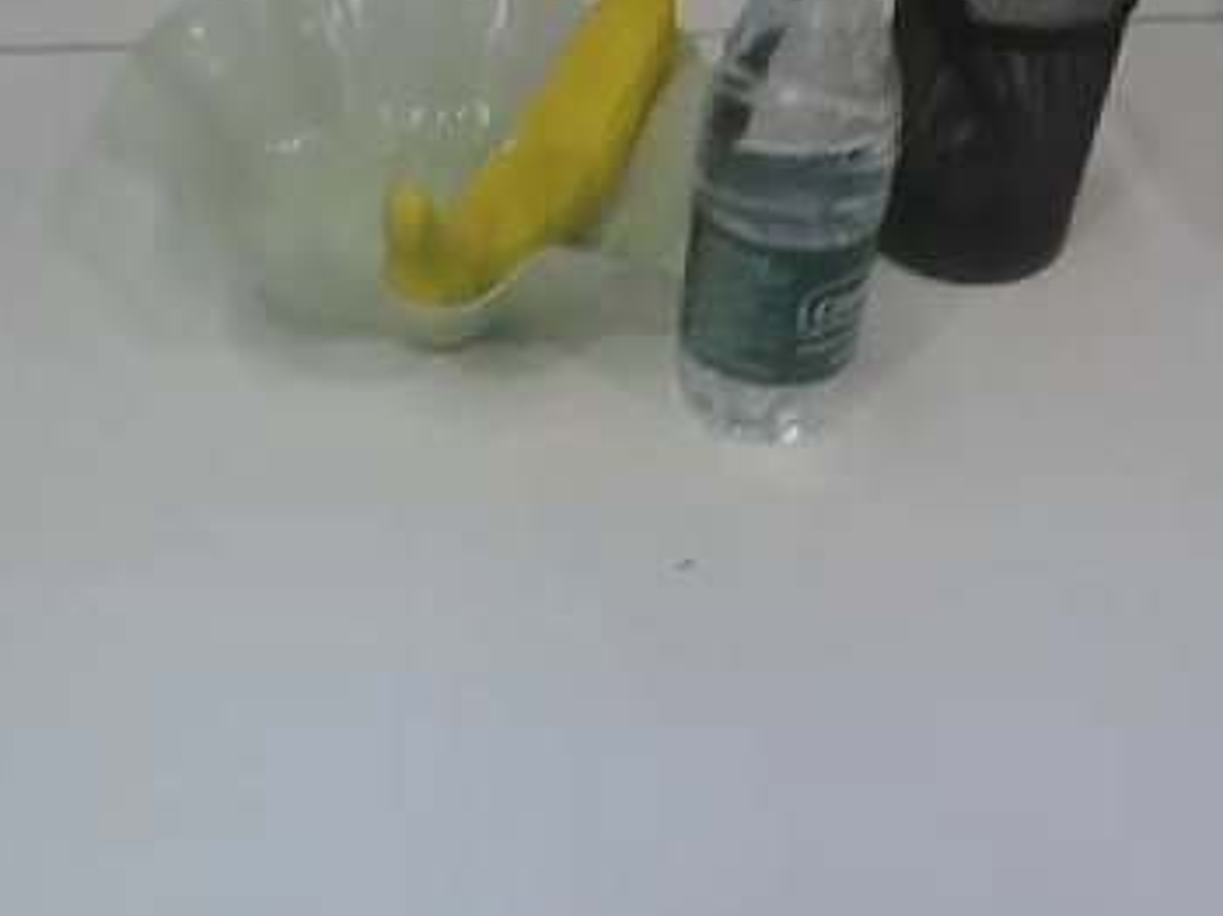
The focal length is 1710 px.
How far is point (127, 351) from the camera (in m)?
0.588
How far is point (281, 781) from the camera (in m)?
0.471
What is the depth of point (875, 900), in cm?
45.4
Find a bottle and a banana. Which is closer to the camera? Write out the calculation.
Bottle: pixel (798, 120), depth ≈ 48.5 cm
Banana: pixel (550, 173), depth ≈ 60.2 cm
Compare the depths: 48.5 < 60.2
Answer: bottle
